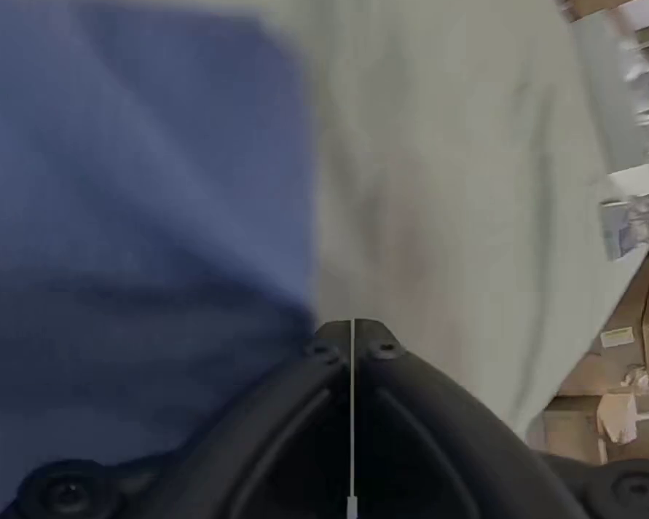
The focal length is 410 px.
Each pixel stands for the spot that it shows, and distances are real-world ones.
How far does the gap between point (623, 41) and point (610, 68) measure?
8.0cm

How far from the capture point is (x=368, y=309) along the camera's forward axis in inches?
6.39

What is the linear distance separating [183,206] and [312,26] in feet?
0.30

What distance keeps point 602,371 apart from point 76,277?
165.7 cm

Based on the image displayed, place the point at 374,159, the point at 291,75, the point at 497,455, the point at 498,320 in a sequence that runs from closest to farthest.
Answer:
the point at 497,455 < the point at 291,75 < the point at 374,159 < the point at 498,320

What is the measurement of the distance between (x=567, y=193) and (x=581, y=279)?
0.09m

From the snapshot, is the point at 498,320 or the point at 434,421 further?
the point at 498,320

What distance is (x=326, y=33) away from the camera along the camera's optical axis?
150 millimetres

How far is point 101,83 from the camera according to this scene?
0.09 m

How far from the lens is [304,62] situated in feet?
0.47

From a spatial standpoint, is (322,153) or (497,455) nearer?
(497,455)

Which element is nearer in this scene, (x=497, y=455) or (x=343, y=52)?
(x=497, y=455)

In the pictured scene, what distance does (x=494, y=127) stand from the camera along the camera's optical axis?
0.819 ft

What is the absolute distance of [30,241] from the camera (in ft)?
0.28

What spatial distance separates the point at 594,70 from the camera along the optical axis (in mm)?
503

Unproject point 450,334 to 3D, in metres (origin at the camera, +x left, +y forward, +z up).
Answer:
(-0.061, 0.201, -0.039)

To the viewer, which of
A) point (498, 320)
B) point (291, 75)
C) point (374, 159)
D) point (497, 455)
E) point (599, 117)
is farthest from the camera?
point (599, 117)

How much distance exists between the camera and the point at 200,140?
114 mm

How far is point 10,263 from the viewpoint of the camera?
0.273ft

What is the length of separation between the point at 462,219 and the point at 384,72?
0.294 feet

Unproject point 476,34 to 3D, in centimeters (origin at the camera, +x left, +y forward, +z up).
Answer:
(-10.7, 24.5, 15.3)

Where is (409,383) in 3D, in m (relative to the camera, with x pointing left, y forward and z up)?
(-0.017, 0.085, -0.027)

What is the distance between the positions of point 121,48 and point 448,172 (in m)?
0.17
